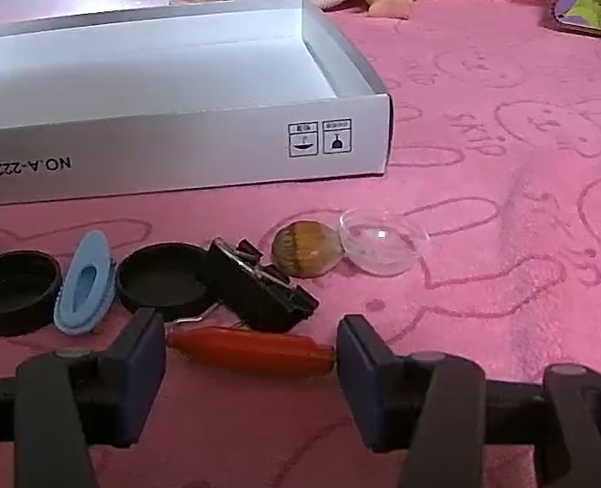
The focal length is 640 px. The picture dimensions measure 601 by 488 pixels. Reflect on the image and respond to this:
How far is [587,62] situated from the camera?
436mm

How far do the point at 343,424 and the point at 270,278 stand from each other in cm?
5.2

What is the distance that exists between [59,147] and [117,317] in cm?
9.0

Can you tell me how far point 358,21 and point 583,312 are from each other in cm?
39.6

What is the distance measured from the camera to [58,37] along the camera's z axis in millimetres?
433

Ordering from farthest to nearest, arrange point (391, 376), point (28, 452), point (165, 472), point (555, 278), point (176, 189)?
point (176, 189)
point (555, 278)
point (165, 472)
point (391, 376)
point (28, 452)

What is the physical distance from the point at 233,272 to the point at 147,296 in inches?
1.24

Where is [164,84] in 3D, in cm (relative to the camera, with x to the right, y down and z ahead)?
(-8.3, -9.7, 37.9)

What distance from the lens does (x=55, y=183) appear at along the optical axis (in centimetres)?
25.6

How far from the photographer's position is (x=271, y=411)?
0.17 meters

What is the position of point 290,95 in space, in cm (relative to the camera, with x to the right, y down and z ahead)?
(-0.6, -8.4, 35.9)

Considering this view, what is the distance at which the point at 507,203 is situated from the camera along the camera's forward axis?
259 mm

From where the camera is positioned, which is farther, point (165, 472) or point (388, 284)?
point (388, 284)

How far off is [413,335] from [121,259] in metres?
0.11

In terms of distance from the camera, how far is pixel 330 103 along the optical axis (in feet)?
0.84

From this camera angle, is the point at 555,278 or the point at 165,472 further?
the point at 555,278

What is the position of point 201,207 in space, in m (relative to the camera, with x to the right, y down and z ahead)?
(-0.040, -0.015, 0.257)

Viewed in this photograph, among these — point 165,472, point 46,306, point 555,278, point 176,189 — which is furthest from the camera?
point 176,189

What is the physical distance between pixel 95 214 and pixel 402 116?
176 millimetres

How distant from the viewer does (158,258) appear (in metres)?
0.21

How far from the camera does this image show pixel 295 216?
253 millimetres

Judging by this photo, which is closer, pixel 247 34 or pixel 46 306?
pixel 46 306

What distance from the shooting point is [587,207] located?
0.26m
